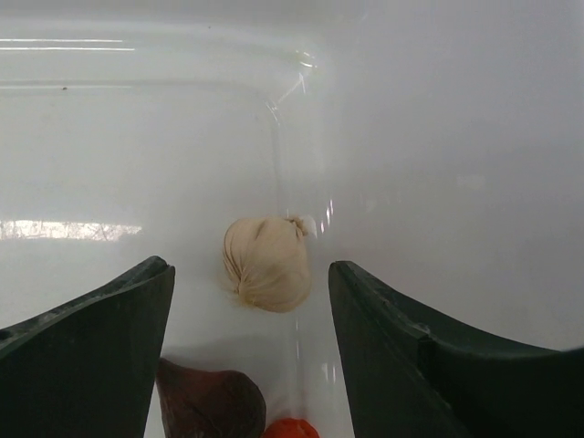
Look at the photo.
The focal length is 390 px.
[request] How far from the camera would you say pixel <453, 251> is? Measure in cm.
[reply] Around 26 cm
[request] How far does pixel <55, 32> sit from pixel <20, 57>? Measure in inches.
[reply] Around 1 in
